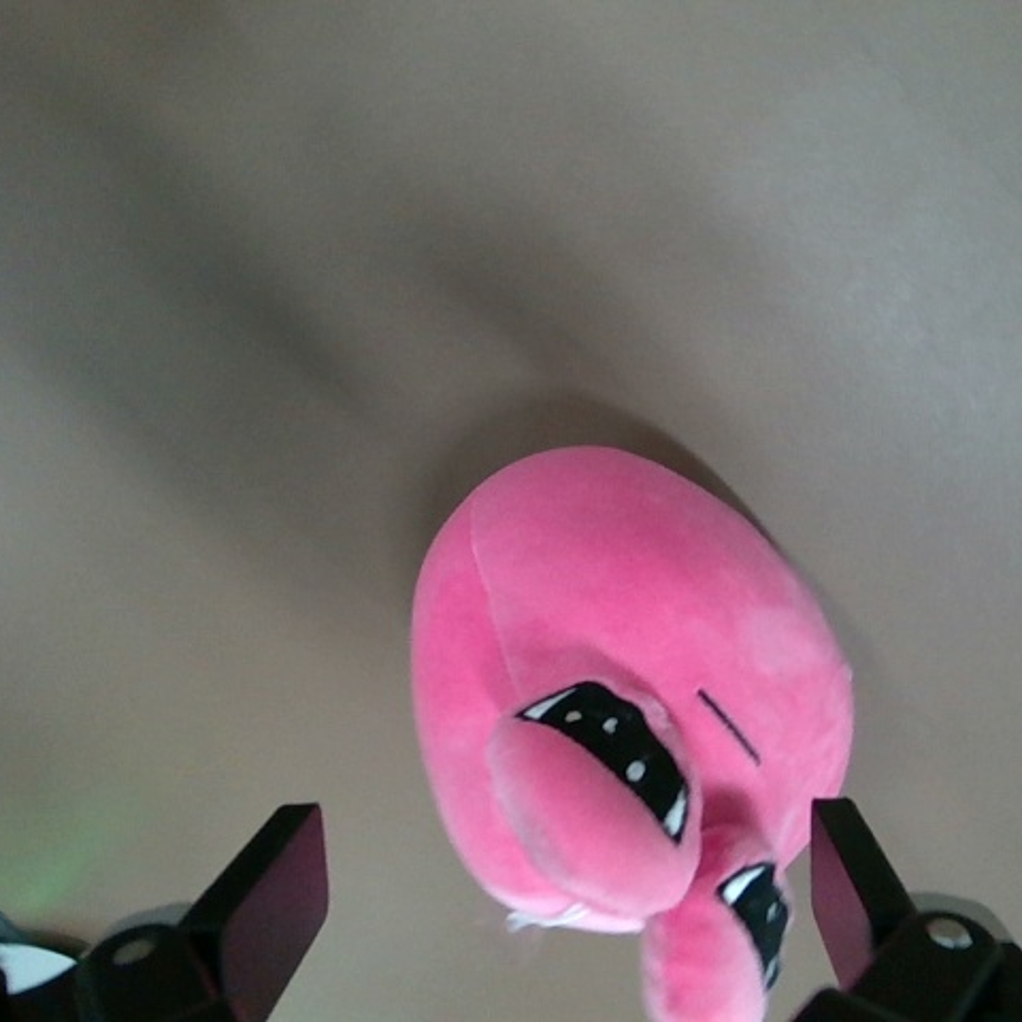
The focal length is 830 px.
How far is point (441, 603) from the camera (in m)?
0.273
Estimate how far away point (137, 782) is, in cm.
45.1
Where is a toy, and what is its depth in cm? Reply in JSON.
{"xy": [633, 703], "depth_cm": 23.1}
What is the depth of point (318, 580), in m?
0.393
